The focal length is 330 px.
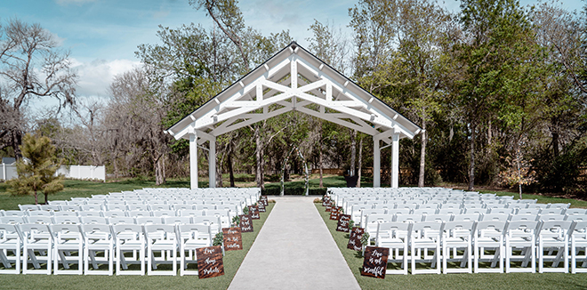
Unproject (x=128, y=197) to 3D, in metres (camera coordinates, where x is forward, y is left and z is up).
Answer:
(11.61, 5.77, -1.82)

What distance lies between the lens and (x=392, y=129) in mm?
16297

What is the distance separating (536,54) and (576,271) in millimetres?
18024

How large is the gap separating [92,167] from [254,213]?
29361 millimetres

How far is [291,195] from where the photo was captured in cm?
2161

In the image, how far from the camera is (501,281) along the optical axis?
18.2ft

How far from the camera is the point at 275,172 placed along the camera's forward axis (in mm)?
46031

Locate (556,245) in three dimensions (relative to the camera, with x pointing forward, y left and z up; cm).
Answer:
(605, -479, -184)

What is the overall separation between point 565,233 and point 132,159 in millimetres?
37219

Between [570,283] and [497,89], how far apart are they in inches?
700

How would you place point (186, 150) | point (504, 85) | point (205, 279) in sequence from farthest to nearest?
point (186, 150) → point (504, 85) → point (205, 279)

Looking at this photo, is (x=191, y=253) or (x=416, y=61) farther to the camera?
(x=416, y=61)

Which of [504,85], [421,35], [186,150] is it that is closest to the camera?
[504,85]

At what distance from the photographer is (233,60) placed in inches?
1062

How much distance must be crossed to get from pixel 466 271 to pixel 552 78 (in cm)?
2222

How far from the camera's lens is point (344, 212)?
10445 millimetres

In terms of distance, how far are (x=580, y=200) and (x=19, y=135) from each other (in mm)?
38121

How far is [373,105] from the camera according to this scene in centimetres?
1622

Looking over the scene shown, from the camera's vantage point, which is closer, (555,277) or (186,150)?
(555,277)

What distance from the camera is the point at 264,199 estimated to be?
1517 centimetres

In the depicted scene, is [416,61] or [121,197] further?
[416,61]

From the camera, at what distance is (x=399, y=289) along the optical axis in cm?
518

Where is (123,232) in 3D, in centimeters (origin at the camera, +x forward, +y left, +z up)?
(605, 311, -160)
